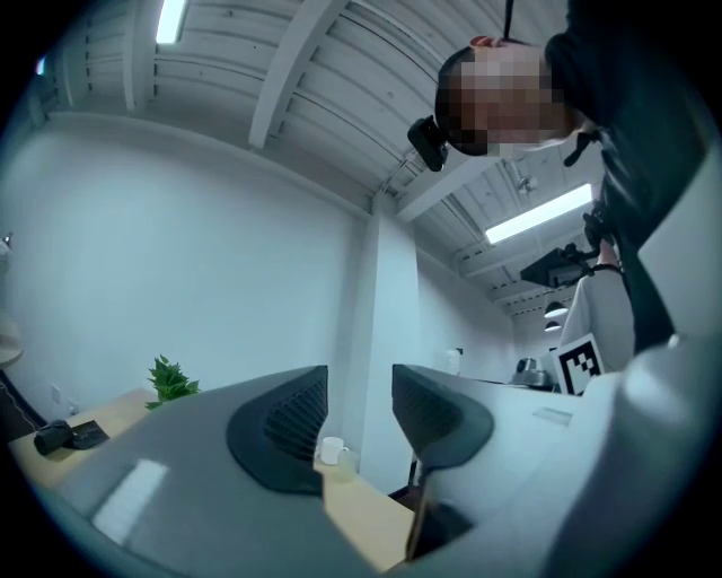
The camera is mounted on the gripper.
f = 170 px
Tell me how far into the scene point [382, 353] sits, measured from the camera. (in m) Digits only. 1.11
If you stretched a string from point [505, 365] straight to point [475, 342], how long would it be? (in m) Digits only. 2.01
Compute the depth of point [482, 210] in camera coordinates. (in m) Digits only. 1.78
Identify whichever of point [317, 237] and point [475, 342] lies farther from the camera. point [475, 342]
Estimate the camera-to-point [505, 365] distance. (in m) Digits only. 3.13
